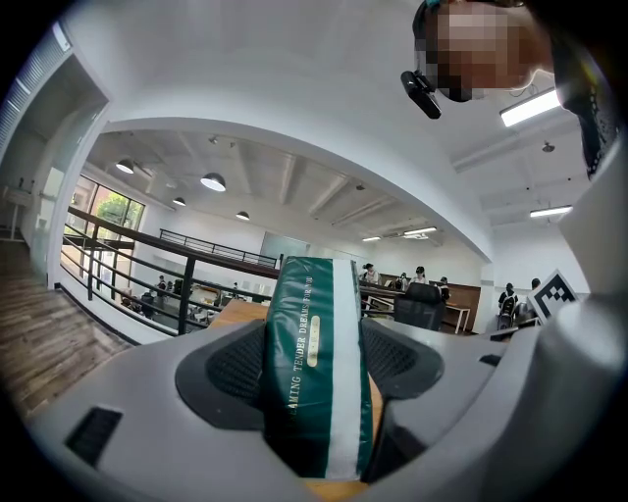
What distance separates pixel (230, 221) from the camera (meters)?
5.96 m
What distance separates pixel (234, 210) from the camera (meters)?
5.92 m
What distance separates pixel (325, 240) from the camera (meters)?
7.17 m
